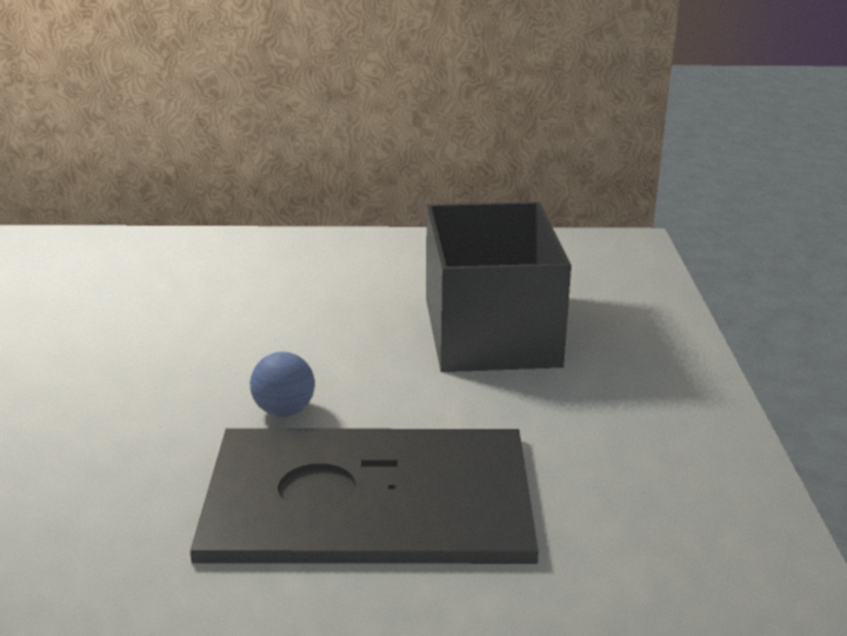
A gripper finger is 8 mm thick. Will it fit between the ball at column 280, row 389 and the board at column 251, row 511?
Yes.
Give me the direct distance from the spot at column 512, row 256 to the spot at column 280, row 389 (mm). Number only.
254
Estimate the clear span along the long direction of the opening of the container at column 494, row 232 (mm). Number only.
114
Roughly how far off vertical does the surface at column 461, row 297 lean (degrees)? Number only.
0
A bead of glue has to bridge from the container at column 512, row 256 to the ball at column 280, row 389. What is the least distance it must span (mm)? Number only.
97
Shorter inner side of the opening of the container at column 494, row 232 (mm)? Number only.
83
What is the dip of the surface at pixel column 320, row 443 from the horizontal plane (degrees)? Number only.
0
